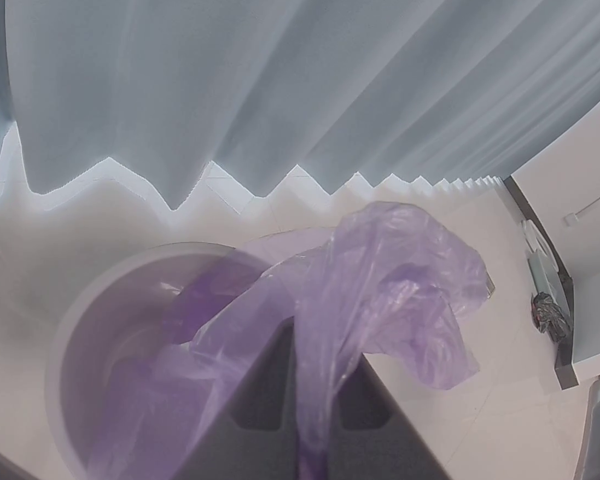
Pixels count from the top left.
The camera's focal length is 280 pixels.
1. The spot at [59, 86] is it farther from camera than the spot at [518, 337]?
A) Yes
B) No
B)
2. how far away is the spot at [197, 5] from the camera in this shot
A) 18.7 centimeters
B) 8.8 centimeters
A)
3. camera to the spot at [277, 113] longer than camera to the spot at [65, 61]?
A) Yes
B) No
A)
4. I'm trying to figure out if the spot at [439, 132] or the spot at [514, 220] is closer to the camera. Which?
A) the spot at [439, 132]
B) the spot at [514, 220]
A)
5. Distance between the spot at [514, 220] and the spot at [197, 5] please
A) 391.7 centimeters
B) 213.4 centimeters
B)
